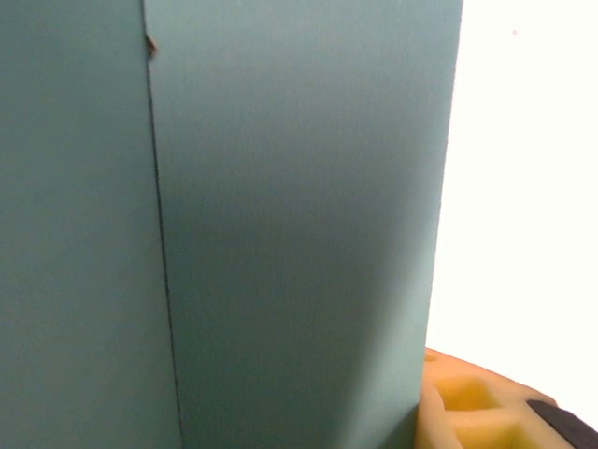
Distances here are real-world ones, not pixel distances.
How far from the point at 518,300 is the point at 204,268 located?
0.156 meters

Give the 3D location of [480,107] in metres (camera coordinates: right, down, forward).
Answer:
(0.088, -0.056, 0.173)

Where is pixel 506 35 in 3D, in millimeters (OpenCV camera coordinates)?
(100, -90, 172)

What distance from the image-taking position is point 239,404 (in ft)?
0.188

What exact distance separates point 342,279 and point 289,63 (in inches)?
1.19

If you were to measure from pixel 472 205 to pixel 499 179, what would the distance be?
17 millimetres

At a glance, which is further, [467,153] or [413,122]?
[467,153]

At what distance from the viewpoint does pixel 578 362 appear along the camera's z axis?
0.150 m

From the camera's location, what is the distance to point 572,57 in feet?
0.532

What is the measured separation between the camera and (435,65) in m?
0.049

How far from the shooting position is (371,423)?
0.059 m

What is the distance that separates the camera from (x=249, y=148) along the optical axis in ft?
0.159

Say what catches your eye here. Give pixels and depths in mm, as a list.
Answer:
- paper box (299, 224): 51 mm

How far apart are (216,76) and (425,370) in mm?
65

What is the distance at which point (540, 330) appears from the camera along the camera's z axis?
155mm

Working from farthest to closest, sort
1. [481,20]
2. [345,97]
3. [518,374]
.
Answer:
[481,20] > [518,374] > [345,97]

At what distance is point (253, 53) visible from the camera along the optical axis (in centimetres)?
4.6

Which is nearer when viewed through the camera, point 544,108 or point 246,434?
point 246,434
